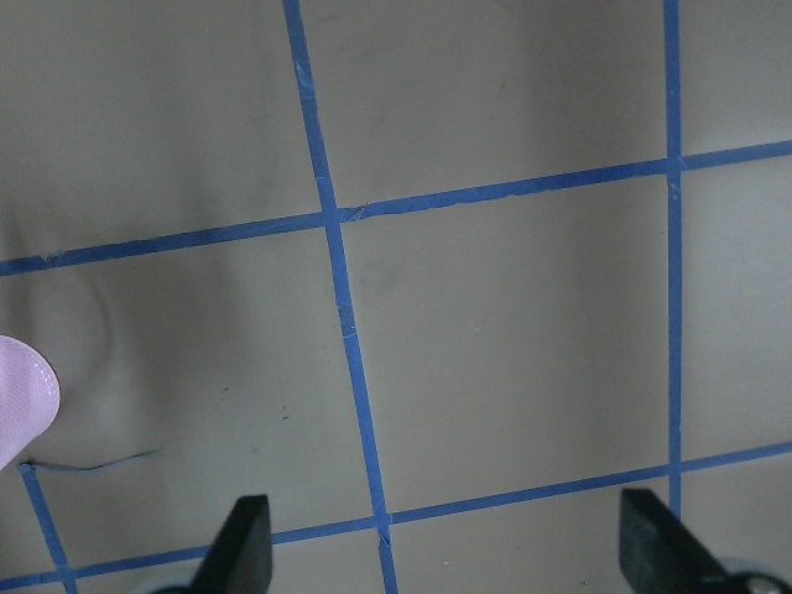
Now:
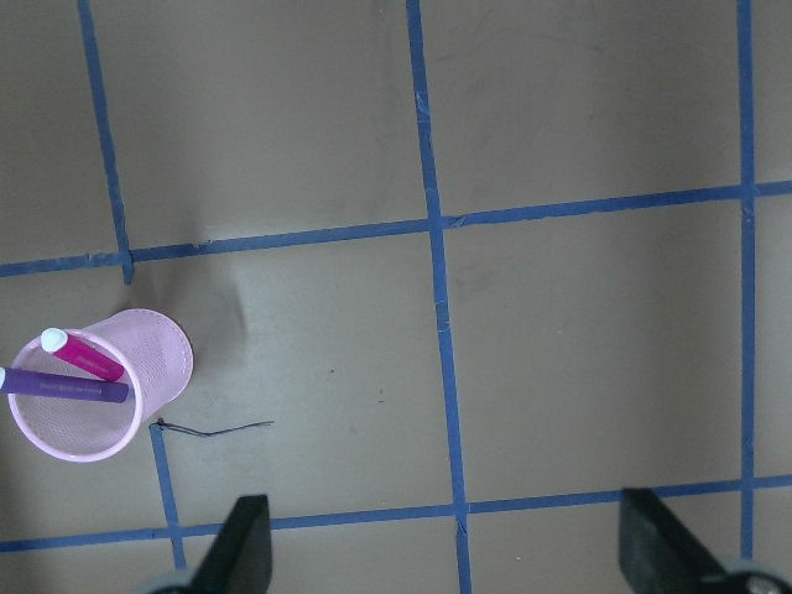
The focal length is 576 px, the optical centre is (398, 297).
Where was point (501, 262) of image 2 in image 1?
[409, 257]
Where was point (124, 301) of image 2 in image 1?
out of view
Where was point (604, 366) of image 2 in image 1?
[526, 362]
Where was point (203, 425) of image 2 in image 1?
[82, 459]
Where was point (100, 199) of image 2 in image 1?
out of view
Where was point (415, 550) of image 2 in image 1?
[336, 566]
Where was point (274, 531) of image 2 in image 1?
[178, 563]
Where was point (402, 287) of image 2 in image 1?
[299, 291]
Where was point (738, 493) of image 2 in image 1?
[666, 478]
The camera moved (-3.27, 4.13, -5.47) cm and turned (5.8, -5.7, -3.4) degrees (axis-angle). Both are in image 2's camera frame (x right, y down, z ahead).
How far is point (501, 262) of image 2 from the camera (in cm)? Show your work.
In image 1: (409, 257)
Lens distortion: small
Without the rotation = (409, 257) rotated by (-5.8, 5.7, 3.4) degrees = (467, 318)
Parallax in y = 318 − 262 = 56 px
Pixels from centre = 318 − 297 = 21 px
Depth = (focal length × move down − pixels from centre × move ahead) ÷ parallax = (576 × 4.13 − 21 × (-5.47)) ÷ 56 = (2378.88 − (-114.87)) ÷ 56 = 2493.75 ÷ 56 = 44.5 cm
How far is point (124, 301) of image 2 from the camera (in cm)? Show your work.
In image 1: out of view, so can't triangulate
Depth ≈ 46.2 cm
